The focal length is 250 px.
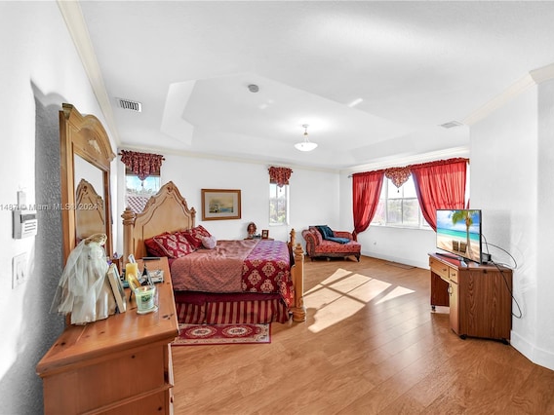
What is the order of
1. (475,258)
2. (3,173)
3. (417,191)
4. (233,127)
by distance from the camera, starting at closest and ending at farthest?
(3,173) < (475,258) < (233,127) < (417,191)

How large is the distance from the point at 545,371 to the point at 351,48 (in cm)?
289

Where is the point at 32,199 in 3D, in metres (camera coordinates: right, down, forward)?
(-0.99, -0.03, 1.04)

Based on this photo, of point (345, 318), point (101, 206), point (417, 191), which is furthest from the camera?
point (417, 191)

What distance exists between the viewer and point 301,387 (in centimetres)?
179

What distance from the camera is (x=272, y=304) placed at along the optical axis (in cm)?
280

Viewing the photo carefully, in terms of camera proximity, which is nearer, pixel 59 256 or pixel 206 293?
pixel 59 256

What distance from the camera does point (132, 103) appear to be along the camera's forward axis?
8.71ft

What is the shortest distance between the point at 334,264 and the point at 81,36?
16.5 feet

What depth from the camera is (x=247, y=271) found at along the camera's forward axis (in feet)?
9.18

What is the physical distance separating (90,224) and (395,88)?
2591mm

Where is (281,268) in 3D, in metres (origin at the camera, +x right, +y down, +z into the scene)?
(0.05, 0.70, 2.84)

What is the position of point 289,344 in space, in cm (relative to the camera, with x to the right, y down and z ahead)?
(12, 129, 234)

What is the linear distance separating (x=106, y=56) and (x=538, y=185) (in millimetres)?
3516

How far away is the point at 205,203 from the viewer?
16.3ft

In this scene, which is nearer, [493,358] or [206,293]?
[493,358]

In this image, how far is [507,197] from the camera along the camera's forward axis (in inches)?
91.1

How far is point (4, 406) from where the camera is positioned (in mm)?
841

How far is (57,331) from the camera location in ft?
4.11

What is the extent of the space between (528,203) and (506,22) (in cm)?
147

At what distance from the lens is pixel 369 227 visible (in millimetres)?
6057

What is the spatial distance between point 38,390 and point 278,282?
2.01m

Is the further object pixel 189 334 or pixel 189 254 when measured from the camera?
pixel 189 254
